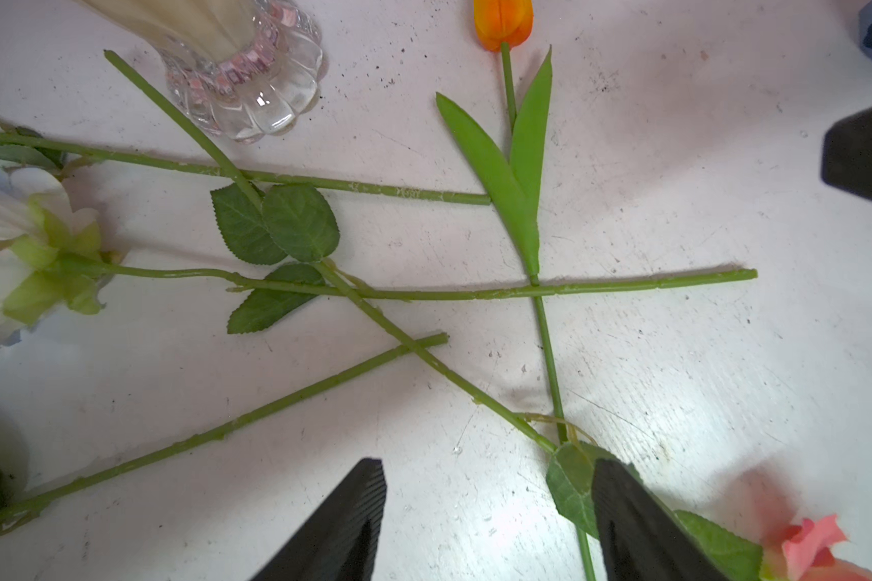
Test item: indicate whether the green stem at (370,364) is located left or right of the gripper. Left.
State the distance between the gripper fingertips and the orange tulip at (509,19). [inches] 8.4 inches.
What's the along-axis gap between the gripper tips and the green stem at (370,364)? [inches] 3.4 inches.
